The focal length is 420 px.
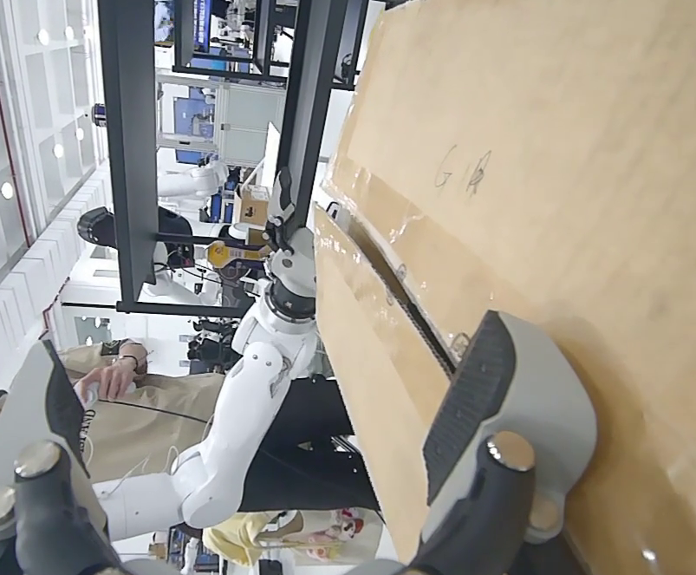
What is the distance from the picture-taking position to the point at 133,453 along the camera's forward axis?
900mm

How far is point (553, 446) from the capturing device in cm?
8.7

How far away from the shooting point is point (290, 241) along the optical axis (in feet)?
1.420

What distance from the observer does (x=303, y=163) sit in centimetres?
73.6

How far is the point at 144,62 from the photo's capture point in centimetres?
73.4

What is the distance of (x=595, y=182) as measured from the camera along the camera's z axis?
0.104m

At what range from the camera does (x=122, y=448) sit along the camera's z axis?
0.900 meters

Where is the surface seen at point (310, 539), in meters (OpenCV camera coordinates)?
(-0.110, 0.749, 1.222)

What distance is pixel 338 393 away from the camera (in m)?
1.111

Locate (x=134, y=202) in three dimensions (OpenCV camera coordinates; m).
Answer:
(-0.406, -0.159, 0.750)

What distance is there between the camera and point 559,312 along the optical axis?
108 mm

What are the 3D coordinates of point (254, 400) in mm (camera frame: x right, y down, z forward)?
(-127, 155, 554)
